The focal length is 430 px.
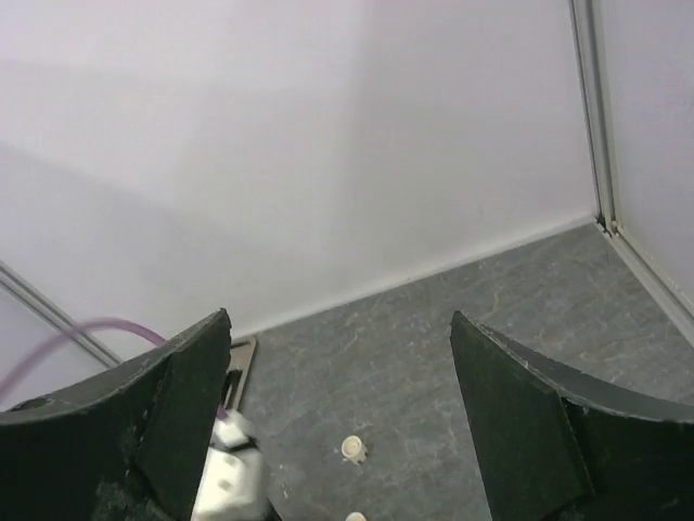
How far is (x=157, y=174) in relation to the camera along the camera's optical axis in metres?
0.786

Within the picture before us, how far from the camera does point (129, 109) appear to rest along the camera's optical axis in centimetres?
71.3

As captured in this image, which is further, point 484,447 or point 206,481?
point 206,481

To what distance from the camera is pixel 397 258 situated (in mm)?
888

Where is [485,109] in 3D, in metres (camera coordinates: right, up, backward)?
(0.232, 0.252, -0.699)

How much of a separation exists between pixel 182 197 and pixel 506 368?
810 mm

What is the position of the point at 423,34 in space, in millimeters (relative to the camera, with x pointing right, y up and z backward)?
(118, 342, -634)

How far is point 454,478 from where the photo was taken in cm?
55.7

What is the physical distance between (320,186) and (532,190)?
396 millimetres

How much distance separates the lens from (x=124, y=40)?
65.0 centimetres

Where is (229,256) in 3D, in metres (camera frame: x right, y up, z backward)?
(-0.245, 0.010, -0.897)

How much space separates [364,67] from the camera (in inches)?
26.19

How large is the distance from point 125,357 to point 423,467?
2.824 feet

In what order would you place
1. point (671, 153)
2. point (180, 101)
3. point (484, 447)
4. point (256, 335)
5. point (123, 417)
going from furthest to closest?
point (256, 335) > point (180, 101) > point (671, 153) > point (484, 447) > point (123, 417)

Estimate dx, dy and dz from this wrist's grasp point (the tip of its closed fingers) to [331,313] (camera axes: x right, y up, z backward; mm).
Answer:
(-28, -92, -777)

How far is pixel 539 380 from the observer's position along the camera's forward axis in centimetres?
8.5

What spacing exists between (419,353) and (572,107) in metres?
0.482

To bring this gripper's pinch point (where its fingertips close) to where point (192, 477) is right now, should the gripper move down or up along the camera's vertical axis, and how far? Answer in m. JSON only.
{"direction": "down", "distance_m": 0.036}

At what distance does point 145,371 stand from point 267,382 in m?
0.802

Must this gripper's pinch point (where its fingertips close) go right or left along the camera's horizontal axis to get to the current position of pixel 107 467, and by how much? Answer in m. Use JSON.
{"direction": "left", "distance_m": 0.038}

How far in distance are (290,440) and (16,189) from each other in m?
0.706

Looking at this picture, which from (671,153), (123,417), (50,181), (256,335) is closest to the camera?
(123,417)

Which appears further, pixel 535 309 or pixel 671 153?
pixel 535 309

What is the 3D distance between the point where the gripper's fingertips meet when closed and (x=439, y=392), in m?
0.565

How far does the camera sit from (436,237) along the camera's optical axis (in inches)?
33.60

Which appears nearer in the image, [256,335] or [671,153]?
[671,153]

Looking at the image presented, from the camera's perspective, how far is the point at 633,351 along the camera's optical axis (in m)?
0.573
